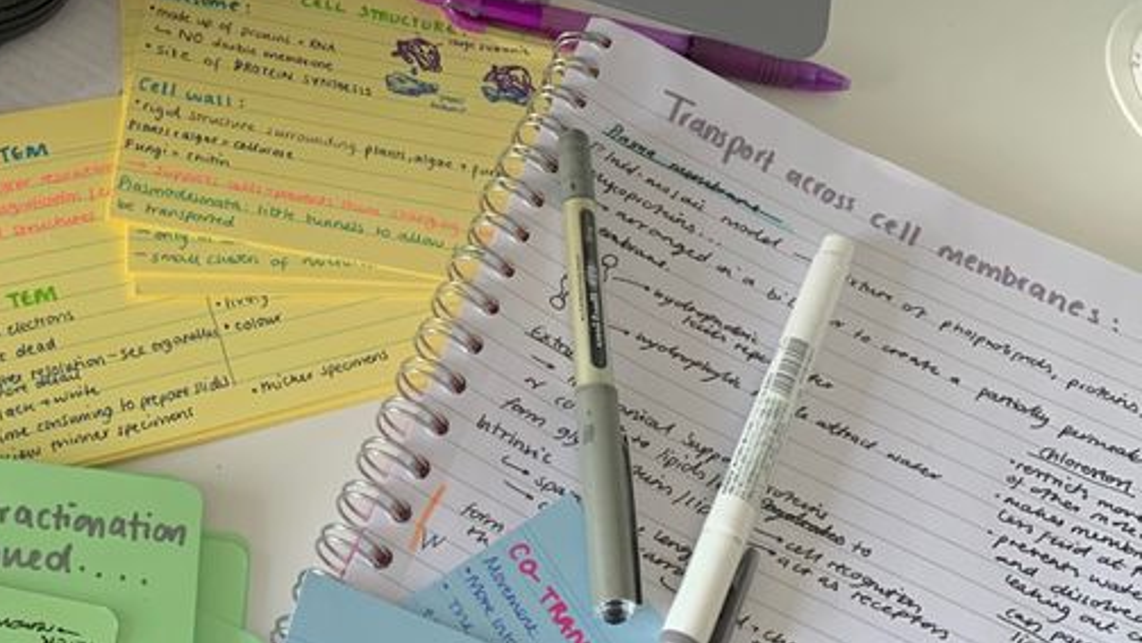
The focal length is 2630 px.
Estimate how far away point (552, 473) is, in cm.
65.2
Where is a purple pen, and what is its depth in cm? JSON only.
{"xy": [673, 37], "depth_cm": 74.7}
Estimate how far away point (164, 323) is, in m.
0.689
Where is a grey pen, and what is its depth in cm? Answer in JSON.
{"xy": [598, 401], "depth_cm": 65.8}
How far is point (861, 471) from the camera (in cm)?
66.3
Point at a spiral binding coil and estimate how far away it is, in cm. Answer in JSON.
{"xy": [384, 466], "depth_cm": 64.8}
